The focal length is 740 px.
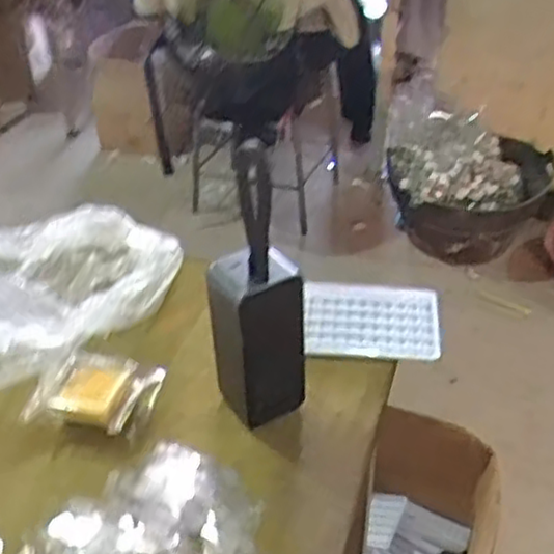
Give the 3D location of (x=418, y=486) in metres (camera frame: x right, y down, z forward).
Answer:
(0.223, 0.330, 1.154)

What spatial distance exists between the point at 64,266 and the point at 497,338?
119.6 cm

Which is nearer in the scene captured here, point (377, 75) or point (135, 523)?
point (135, 523)

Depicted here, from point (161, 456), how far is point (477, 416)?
1.084m

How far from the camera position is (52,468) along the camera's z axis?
1.742 feet

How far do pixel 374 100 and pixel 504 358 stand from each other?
103.0 cm

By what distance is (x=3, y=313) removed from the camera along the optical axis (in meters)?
0.545

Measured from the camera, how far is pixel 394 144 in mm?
1853

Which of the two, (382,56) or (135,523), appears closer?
(135,523)

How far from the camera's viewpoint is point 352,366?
1.987 ft

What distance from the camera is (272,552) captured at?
0.464 metres

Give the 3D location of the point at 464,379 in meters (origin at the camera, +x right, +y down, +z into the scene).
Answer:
(0.392, 0.214, 1.545)

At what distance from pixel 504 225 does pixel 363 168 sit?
50.3cm

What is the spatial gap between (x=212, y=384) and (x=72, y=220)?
0.806 feet

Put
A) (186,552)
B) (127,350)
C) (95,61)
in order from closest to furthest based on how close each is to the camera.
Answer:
1. (186,552)
2. (127,350)
3. (95,61)

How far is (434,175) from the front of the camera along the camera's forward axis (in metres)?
1.753

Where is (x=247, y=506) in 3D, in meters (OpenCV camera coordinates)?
(-0.020, 0.154, 0.487)

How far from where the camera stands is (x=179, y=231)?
7.066 ft

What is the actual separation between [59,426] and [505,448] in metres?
1.080

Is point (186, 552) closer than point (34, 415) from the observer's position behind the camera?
Yes

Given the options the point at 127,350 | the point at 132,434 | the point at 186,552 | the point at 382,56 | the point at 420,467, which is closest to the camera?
the point at 186,552

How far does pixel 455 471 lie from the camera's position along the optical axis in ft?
3.673

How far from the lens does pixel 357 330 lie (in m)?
0.634
